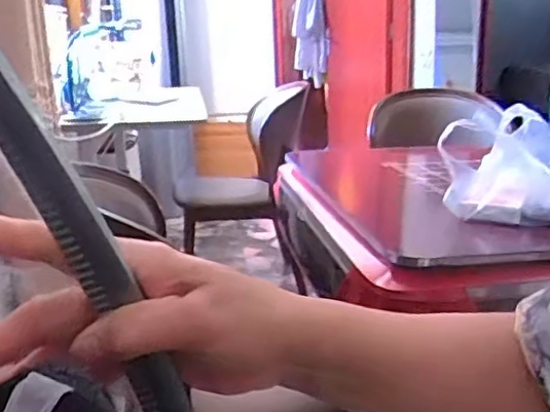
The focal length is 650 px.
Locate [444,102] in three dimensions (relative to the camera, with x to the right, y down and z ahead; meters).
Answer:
(0.574, -0.351, 2.215)

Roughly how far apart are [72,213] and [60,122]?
5.719 feet

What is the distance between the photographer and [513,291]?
0.880 metres

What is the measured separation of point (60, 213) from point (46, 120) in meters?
1.630

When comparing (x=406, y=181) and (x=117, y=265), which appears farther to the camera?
(x=406, y=181)

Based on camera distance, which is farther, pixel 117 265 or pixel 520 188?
pixel 520 188

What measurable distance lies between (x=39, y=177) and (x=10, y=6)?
1920 mm

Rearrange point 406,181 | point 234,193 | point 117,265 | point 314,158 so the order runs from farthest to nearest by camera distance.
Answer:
point 234,193
point 314,158
point 406,181
point 117,265

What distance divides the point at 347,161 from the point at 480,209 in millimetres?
773

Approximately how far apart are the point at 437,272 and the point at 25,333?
682 millimetres

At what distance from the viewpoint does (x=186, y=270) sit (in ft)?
0.981

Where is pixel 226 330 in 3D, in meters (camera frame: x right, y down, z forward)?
(-0.022, 0.056, 0.290)

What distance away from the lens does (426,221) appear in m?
1.046

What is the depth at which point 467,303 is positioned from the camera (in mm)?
892

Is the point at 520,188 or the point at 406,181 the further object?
the point at 406,181

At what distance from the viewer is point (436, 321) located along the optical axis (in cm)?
39.2

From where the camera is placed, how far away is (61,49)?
8.203ft

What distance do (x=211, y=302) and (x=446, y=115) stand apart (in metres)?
2.055

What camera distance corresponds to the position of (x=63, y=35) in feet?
8.175

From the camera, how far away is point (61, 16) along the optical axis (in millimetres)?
2603

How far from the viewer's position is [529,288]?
88.0cm

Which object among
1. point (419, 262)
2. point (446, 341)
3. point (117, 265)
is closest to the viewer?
point (117, 265)

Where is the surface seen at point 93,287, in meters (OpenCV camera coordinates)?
(-0.081, 0.036, 0.288)
